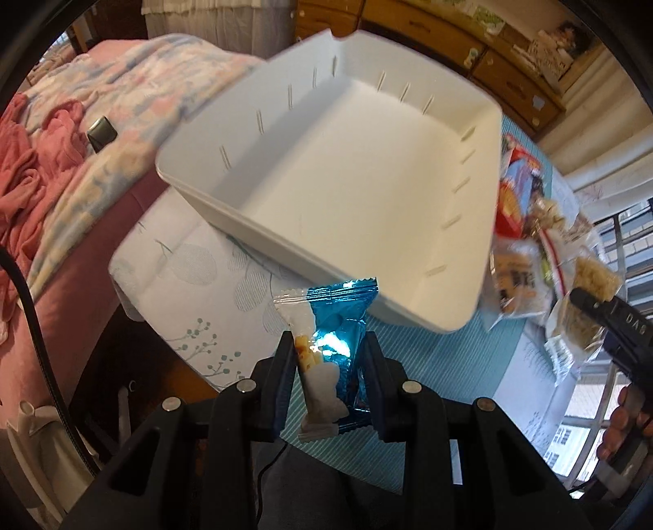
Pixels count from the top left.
What's the difference between how far point (x=345, y=175) is and how far point (x=483, y=298) is from the camera? [cm] Number only. -> 3.4
If you measured from the camera, how much farther would point (x=117, y=235) be than point (x=514, y=300)? [cm] Number only. -> 18.8
I'd like the distance from the camera to point (x=144, y=102). [cm] Number only. -> 37.9
distance point (x=438, y=381) and point (x=353, y=363)
[cm] Number only. -> 15.7
Estimate the real-world distance between point (x=144, y=102) and point (x=117, y=235). [cm] Number only. -> 33.8
how far is it point (x=514, y=300) to point (x=483, y=298)
[cm] Number only. -> 3.9
Guess how far point (x=353, y=363) is from the lens. [cm] Number only. -> 11.1
What depth does the camera see point (x=438, y=381) at? [cm] Number only. -> 21.5
